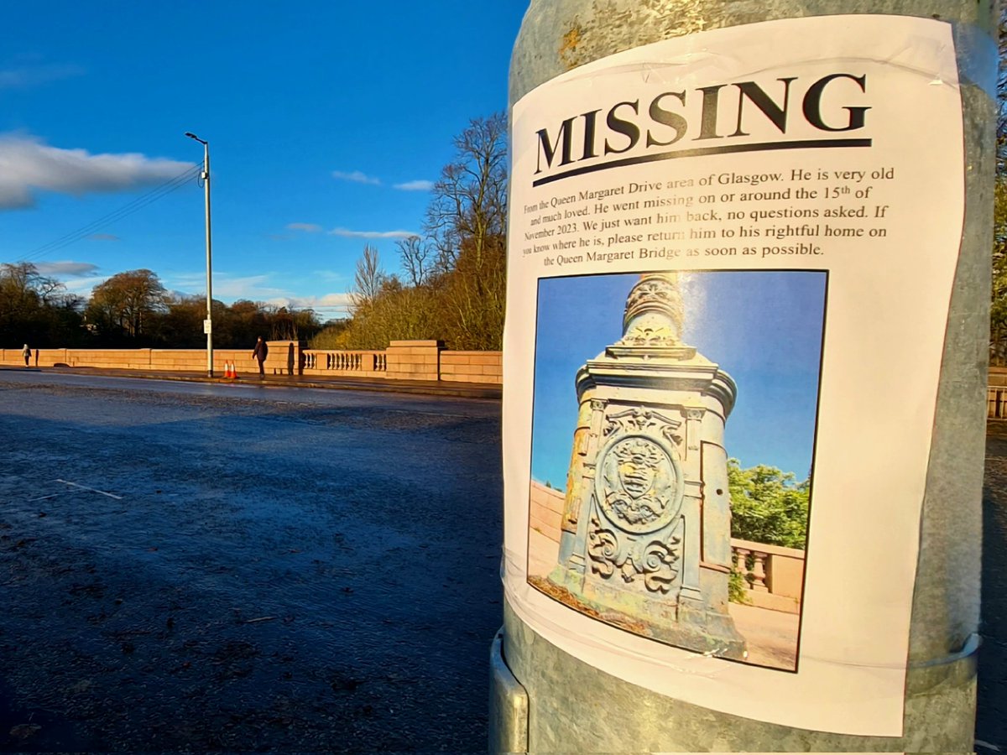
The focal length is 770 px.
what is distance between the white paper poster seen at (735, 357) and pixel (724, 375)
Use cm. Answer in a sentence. The estimated distance from pixel (724, 375) to the white paper poster seen at (735, 357) is 1 centimeter.
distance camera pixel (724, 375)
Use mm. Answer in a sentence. From the lens, pixel (724, 375) is about 337 millimeters away.
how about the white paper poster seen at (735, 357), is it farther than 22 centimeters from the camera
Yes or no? Yes.
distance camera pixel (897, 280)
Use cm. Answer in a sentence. From the lens, pixel (897, 280) is about 32 centimeters away.
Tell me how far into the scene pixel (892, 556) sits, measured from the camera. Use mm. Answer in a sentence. Pixel (892, 556) lies at roughly 328 millimeters from the camera.
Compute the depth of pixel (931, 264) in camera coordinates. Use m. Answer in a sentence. Relative to the camera, pixel (931, 264) sits at a depth of 0.32 meters.
